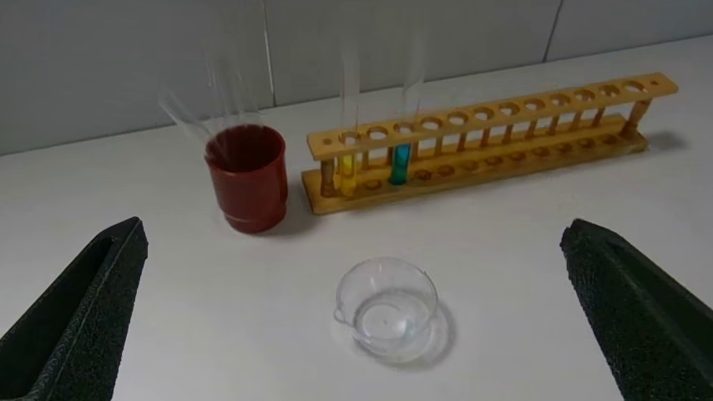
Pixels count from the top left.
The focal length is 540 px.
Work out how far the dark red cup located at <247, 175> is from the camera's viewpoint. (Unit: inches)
The dark red cup located at <247, 175> sits about 20.0 inches away.
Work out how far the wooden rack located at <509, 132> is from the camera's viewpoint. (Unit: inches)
The wooden rack located at <509, 132> sits about 23.7 inches away.
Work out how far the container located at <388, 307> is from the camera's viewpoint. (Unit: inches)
The container located at <388, 307> sits about 19.8 inches away.
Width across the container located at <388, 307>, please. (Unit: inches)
Something like 3.6 inches.
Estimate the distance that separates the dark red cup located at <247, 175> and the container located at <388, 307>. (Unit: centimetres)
approx 18.2 centimetres
